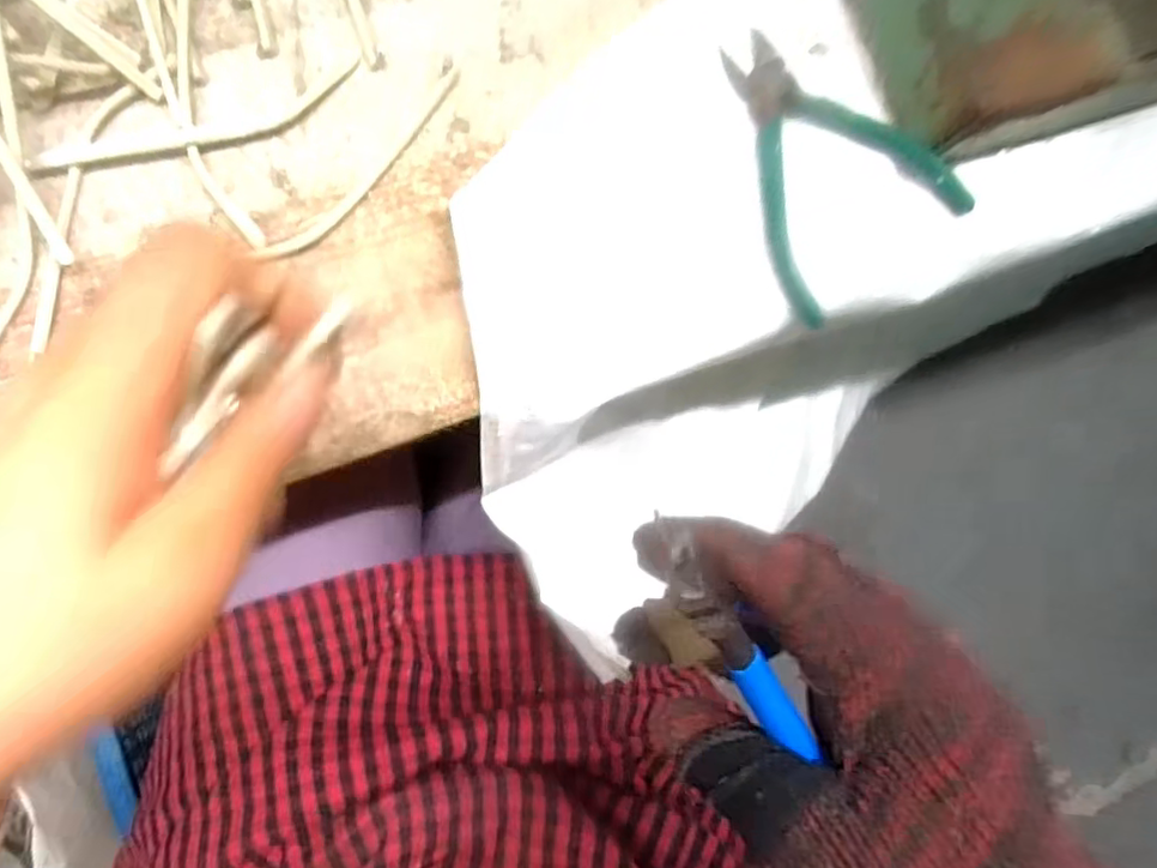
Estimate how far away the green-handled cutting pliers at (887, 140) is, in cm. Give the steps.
Edges: (754, 30), (816, 327)
Physical size parallel to the image plane ~ 13.2 cm
Apparent size = sqrt((816 - 754)**2 + (327 - 30)**2) = 303 px
Focal length ~ 730 px
Distance = focal length * physical size / apparent size = 730 * 13.2 / 303 = 31.8 cm
